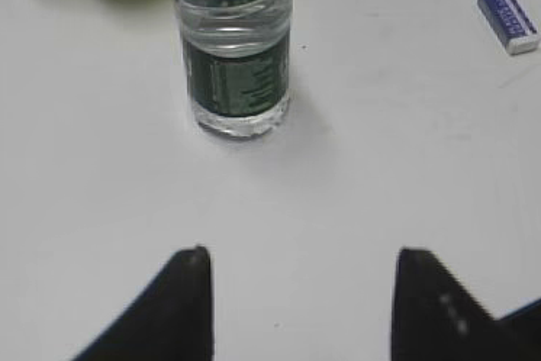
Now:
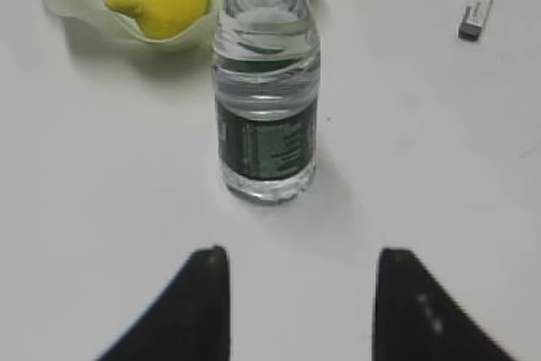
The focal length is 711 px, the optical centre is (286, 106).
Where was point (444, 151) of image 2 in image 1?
[425, 81]
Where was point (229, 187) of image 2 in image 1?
[199, 123]
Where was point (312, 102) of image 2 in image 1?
[284, 35]
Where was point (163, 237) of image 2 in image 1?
[130, 177]
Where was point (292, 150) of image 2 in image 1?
[263, 85]
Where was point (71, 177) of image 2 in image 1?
[32, 115]
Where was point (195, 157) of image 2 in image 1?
[163, 91]
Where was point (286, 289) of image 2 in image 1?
[260, 229]
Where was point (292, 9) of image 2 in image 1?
out of view
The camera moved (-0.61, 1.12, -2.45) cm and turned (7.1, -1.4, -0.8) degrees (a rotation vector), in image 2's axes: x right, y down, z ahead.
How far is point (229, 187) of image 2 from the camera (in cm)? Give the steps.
Same point in image 1: (199, 123)
Lens distortion: small
Without the rotation = (199, 123) rotated by (-7.1, 1.4, 0.8) degrees = (215, 211)
Parallax in y = 211 - 187 = 24 px
Pixels from centre = 211 - 106 = 105 px
Depth = (focal length * move down - pixels from centre * move ahead) / parallax = (711 * 1.12 - 105 * (-2.45)) / 24 = (796.32 - (-257.25)) / 24 = 1053.57 / 24 = 43.9 cm
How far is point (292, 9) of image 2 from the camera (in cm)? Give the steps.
Same point in image 1: out of view, so can't triangulate
Depth by eye ≈ 33.9 cm
